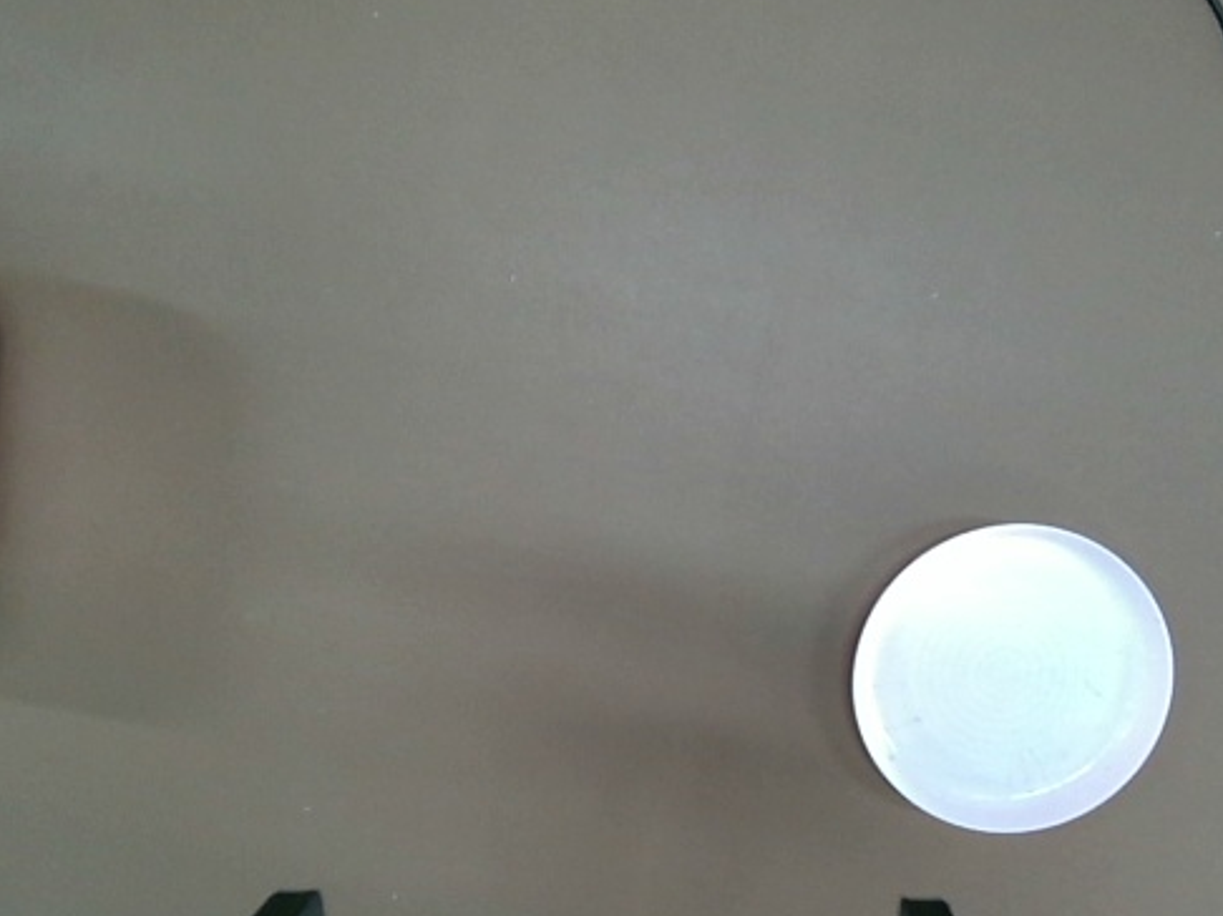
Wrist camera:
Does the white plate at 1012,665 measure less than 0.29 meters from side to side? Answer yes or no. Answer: yes
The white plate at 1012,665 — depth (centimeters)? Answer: Estimated at 58.4 centimeters.
